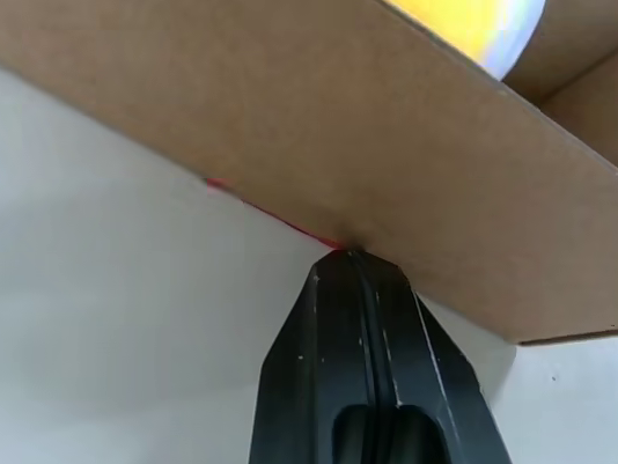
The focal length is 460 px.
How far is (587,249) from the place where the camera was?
0.232 ft

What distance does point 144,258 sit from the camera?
88 millimetres

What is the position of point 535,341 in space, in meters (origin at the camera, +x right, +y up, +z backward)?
(0.057, -0.028, -0.114)

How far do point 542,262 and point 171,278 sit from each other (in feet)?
0.222

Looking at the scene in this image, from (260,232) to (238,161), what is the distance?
18mm

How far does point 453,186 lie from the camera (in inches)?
2.73

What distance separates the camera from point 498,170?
0.209 feet

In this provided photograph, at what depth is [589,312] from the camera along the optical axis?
3.44 inches

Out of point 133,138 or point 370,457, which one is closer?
point 370,457

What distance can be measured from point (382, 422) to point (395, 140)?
3.8 cm

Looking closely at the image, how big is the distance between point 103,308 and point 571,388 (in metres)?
0.118

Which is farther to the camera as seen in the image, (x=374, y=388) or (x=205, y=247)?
(x=205, y=247)

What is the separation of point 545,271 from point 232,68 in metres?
0.062

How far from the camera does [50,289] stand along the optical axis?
83 millimetres

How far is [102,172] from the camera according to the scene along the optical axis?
9.1 cm

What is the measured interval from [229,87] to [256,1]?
1.4 centimetres

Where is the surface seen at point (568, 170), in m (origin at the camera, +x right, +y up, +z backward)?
(0.035, 0.008, -0.060)

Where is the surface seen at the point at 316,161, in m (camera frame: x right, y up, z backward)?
(0.001, 0.011, -0.074)

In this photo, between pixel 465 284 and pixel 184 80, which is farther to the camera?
pixel 465 284

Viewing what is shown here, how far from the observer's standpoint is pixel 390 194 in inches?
2.98

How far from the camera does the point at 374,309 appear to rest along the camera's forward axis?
0.227ft
